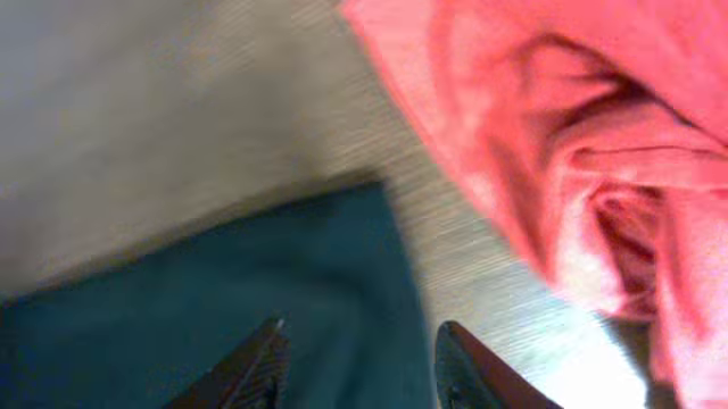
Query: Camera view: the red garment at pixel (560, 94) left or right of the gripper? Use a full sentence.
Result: To reach the red garment, the hand has to go right.
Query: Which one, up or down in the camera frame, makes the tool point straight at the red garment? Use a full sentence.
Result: To be aimed dead at the red garment, I should move in my camera view up.
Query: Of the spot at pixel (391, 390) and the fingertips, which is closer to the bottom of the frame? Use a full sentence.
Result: The spot at pixel (391, 390) is nearer the bottom of the frame than the fingertips.
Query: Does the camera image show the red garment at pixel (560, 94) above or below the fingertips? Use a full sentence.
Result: The red garment at pixel (560, 94) appears above the fingertips in the camera image.
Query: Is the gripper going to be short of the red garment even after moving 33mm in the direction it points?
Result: yes
